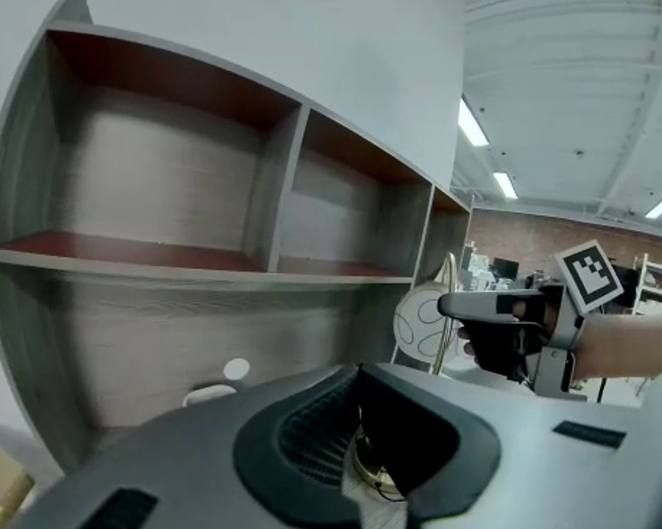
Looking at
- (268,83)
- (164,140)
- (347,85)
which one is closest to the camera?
(268,83)

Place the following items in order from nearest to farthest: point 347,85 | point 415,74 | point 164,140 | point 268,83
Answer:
point 268,83, point 164,140, point 347,85, point 415,74

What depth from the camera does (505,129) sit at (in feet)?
7.054

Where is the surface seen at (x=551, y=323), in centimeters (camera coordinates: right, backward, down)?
(21.8, -15.3, 6.1)

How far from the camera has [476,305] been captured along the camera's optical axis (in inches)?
7.78

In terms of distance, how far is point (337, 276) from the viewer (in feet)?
1.028

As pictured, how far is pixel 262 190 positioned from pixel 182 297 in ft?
0.684

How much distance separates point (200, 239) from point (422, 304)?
1.181 ft

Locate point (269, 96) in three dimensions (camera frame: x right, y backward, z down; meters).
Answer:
(-0.078, -0.222, -0.202)

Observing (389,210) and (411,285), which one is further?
(389,210)

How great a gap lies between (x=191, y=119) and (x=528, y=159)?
440.9 cm

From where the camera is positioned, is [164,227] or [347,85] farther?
[347,85]

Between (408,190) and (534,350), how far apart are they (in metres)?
0.404

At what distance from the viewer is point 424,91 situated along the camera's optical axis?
537 millimetres

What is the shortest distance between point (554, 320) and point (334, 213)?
1.352 feet

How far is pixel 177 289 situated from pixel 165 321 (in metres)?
0.056

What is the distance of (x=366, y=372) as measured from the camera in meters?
0.096

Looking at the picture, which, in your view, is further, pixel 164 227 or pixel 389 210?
pixel 389 210

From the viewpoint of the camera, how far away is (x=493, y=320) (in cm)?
18.3

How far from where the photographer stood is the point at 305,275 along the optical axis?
283 mm

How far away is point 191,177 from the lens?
0.291 metres

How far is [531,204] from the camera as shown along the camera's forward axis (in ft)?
11.520

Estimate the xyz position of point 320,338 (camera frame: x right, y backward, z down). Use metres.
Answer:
(-0.027, -0.503, 0.176)
